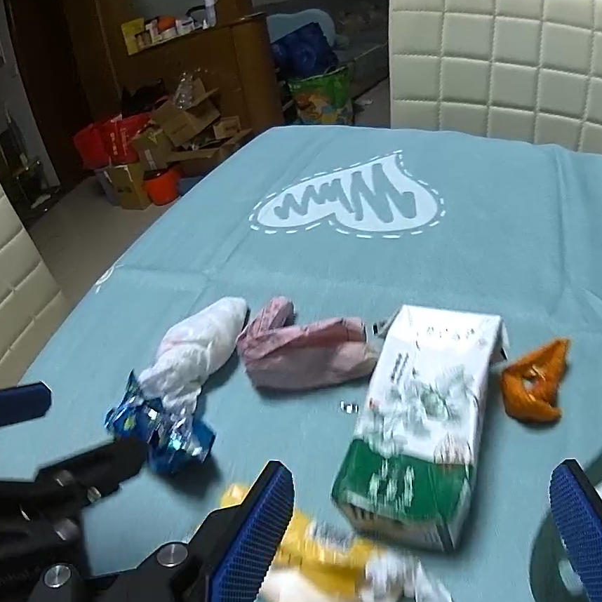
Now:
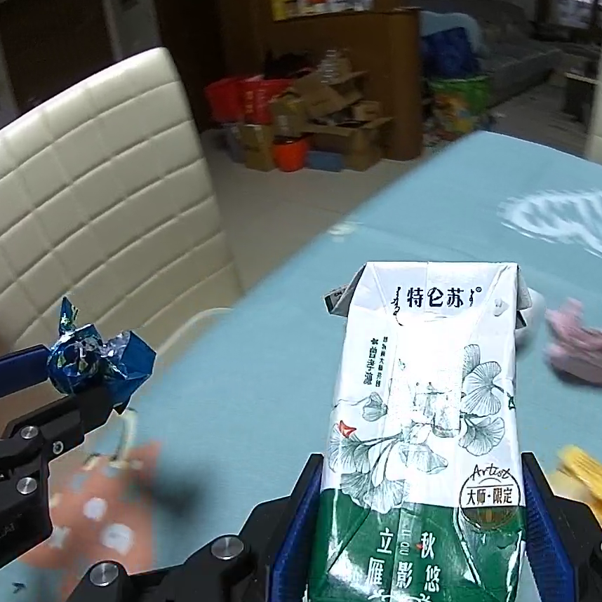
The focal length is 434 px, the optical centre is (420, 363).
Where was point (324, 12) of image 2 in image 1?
[173, 37]
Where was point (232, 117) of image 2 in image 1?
[102, 162]
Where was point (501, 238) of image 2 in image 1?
[242, 243]
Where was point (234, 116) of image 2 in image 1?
[104, 160]
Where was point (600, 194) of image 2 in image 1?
[377, 160]
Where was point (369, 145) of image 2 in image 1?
hidden
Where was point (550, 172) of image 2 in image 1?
[325, 152]
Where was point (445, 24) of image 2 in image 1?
[298, 23]
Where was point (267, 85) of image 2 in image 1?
[127, 122]
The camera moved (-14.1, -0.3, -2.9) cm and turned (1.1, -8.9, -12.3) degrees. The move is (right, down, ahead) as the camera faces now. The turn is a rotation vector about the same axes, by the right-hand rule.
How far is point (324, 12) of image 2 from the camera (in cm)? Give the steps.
Same point in image 1: (173, 37)
Lens distortion: too large to triangulate
Depth ≈ 173.9 cm
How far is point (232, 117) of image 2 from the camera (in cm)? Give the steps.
Same point in image 1: (102, 162)
Lens distortion: too large to triangulate
Depth ≈ 208.4 cm
